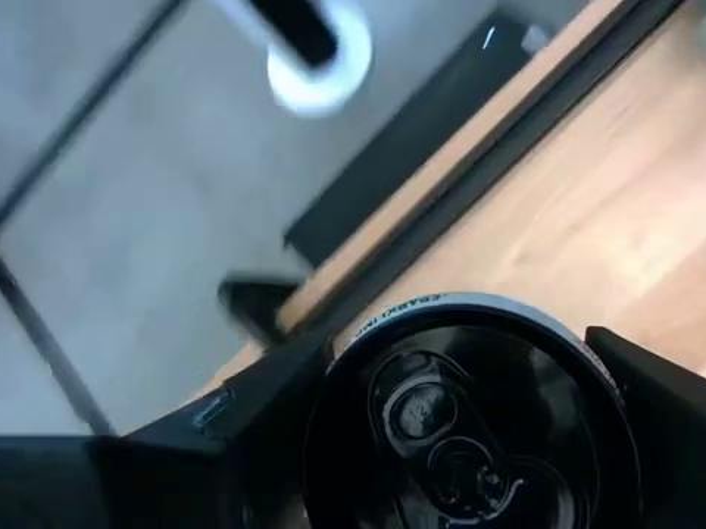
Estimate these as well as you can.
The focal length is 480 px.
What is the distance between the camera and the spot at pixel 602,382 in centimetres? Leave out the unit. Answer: 7
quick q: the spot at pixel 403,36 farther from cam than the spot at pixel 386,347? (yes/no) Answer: Yes.
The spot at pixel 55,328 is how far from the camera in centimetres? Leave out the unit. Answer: 145
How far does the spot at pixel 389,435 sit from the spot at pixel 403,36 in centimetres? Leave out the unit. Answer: 125
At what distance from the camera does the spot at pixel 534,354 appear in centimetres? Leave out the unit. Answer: 8
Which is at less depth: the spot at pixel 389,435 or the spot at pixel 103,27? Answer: spot at pixel 389,435
